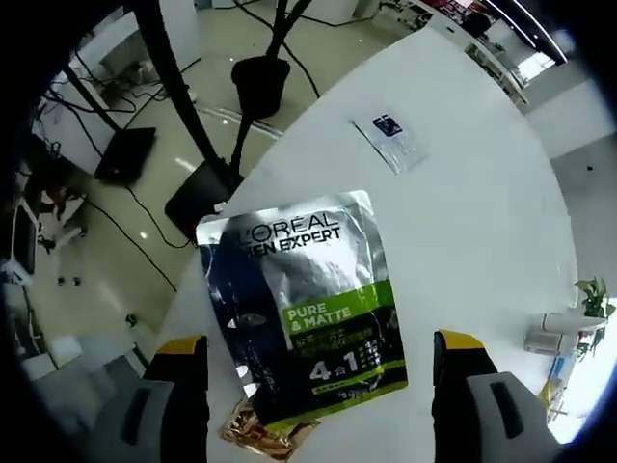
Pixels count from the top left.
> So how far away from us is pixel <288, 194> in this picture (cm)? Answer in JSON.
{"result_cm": 12.9}
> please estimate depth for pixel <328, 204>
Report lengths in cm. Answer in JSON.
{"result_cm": 13.3}
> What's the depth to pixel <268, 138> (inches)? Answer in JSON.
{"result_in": 36.6}
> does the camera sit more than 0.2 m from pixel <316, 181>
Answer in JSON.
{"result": false}
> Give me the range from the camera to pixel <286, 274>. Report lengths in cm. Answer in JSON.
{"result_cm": 12.1}
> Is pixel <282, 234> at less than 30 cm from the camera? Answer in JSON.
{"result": true}
